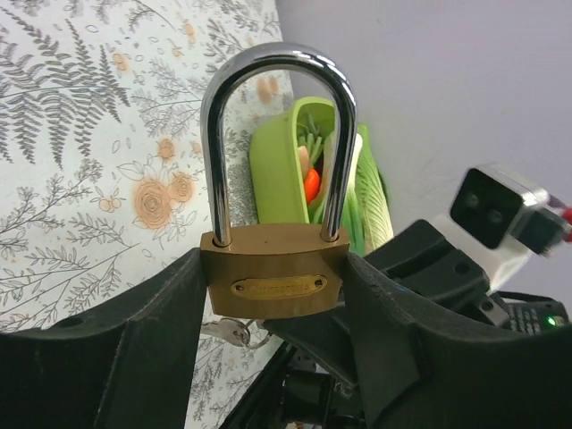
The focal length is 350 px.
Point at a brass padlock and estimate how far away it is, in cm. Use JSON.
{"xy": [273, 268], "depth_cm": 12.9}
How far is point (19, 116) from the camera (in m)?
0.218
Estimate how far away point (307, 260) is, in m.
0.130
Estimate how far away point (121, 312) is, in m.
0.082
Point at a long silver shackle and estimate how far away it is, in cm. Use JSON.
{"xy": [278, 62], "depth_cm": 8.7}
